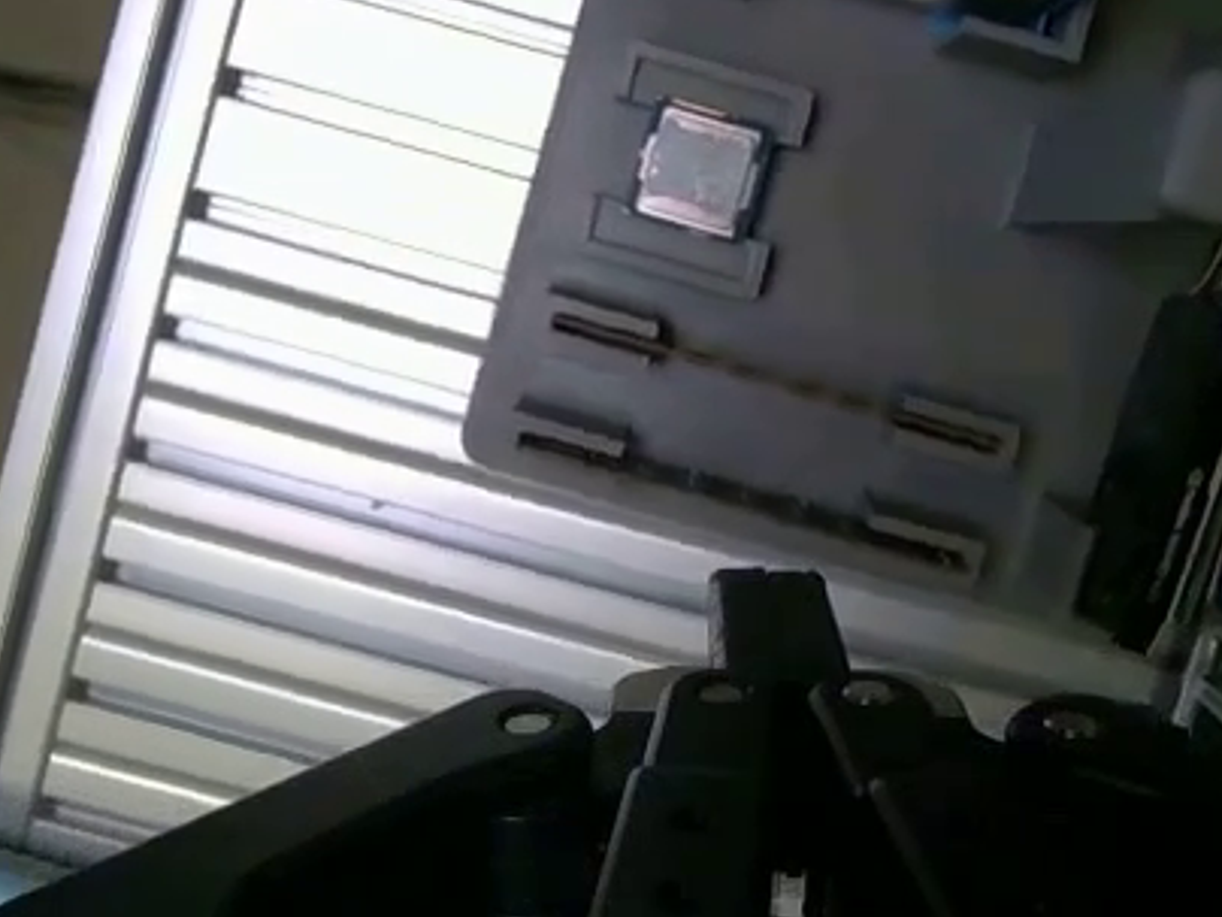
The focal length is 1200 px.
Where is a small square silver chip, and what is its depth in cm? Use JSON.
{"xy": [703, 155], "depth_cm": 35.2}
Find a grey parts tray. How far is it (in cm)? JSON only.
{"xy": [784, 328], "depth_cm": 36.4}
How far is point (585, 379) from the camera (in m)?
0.363
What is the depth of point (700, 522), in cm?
36.7
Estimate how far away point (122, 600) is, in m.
0.376
